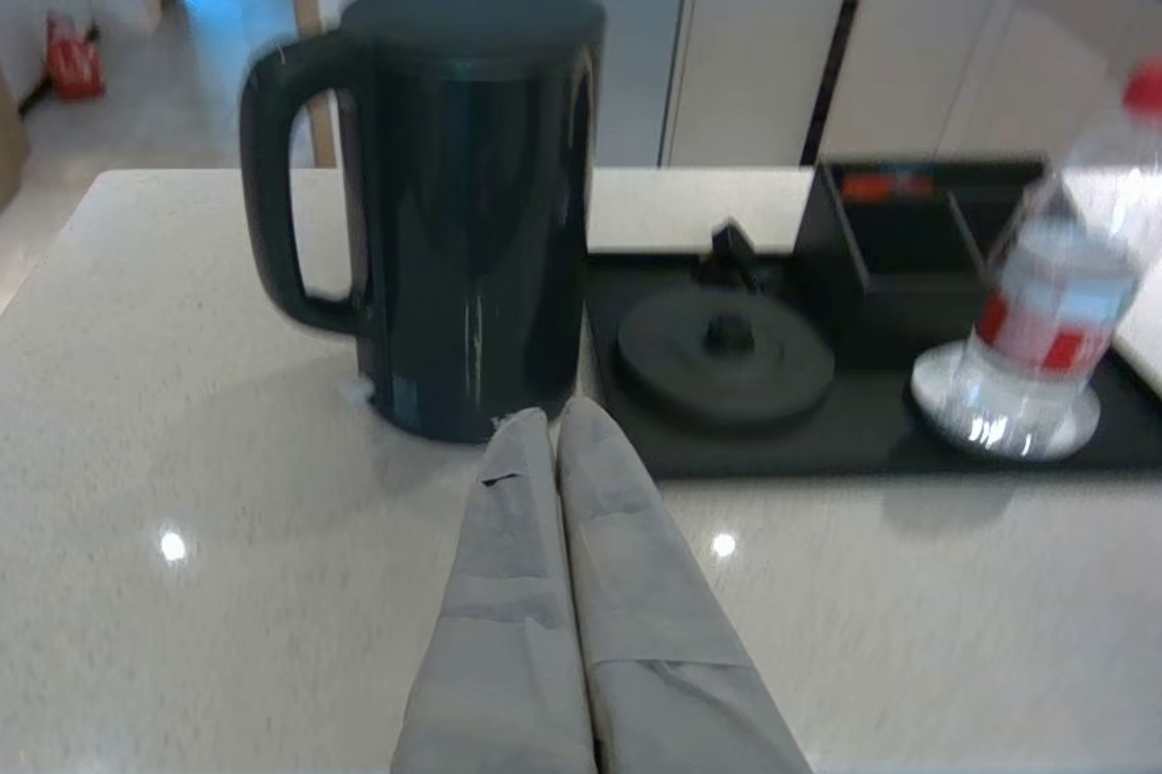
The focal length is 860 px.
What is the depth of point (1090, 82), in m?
1.504
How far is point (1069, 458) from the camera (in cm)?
50.0
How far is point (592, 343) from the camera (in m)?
0.591
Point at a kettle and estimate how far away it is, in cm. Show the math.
Pixel: (475, 224)
Opposite edges: (244, 199), (586, 227)
Size in the image = √((586 - 244)² + (227 - 199)²) = 343 px
Real size ≈ 18.0 cm
Depth = focal length · real size / size in the image = 860 · 18.0 / 343 = 45.1 cm
